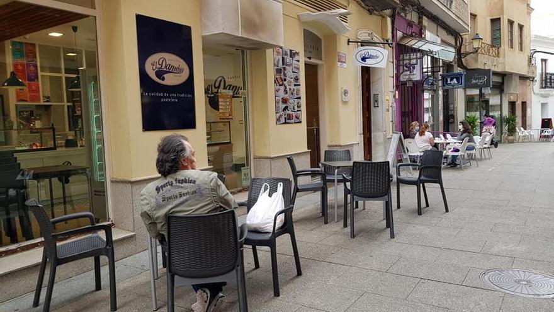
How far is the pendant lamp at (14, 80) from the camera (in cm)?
529.7
